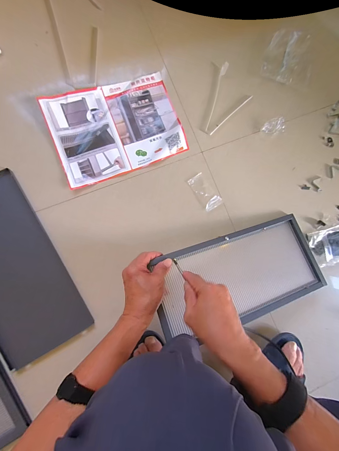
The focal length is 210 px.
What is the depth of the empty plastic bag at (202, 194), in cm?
47.7
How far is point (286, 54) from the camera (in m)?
0.49
